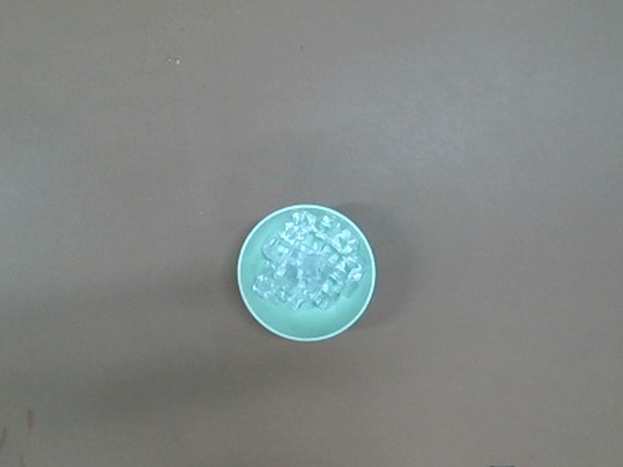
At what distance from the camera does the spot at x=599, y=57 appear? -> Estimated at 0.580 m.
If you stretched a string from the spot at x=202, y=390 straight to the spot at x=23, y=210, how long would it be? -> Somewhere around 0.269 m.
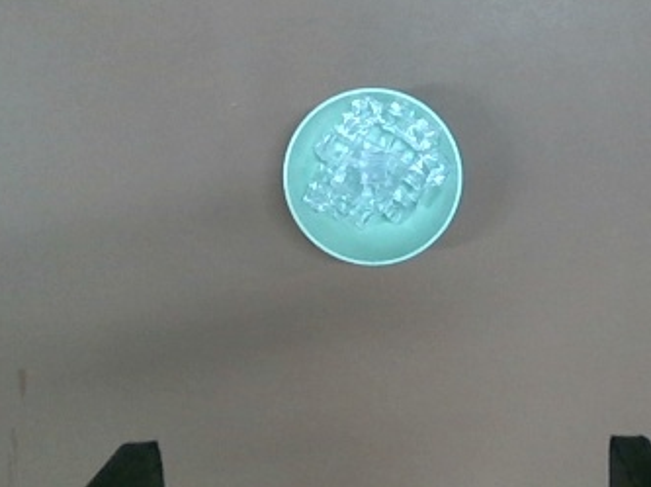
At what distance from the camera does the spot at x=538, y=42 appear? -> Estimated at 0.579 m.
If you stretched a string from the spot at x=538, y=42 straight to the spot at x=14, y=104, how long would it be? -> Somewhere around 0.428 m.
